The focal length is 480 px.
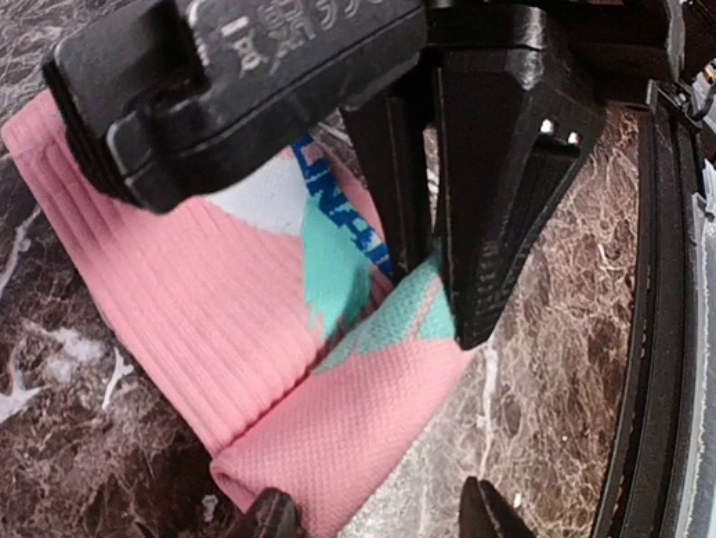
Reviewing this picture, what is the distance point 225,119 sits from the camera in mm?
46

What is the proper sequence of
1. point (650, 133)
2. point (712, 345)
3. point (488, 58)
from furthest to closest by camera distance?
point (650, 133)
point (712, 345)
point (488, 58)

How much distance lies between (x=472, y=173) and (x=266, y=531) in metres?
0.08

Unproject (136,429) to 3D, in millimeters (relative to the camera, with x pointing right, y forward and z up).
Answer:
(-63, 121, -46)

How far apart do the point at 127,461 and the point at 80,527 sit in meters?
0.03

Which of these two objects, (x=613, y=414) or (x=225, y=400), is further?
(x=613, y=414)

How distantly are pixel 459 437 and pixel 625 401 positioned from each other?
92 millimetres

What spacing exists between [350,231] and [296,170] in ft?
0.08

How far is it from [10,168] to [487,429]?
7.63 inches

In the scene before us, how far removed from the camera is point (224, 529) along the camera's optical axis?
11.8 cm

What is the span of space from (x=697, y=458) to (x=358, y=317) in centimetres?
19.7

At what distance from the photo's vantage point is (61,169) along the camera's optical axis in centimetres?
12.0

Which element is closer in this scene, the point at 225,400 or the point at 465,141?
the point at 465,141

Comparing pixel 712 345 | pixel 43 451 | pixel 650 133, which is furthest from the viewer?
pixel 650 133

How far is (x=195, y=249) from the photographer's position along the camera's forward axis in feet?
0.42

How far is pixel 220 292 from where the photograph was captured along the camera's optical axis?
12.6cm

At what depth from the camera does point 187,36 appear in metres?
0.04

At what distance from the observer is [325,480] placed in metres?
0.10

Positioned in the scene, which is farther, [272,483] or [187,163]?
[272,483]

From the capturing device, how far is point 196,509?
0.385 ft

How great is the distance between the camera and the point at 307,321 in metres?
0.13

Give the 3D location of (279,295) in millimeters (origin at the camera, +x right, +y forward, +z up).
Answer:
(-22, 131, -7)

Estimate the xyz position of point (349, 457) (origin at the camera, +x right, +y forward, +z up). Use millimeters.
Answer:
(-2, 101, -42)
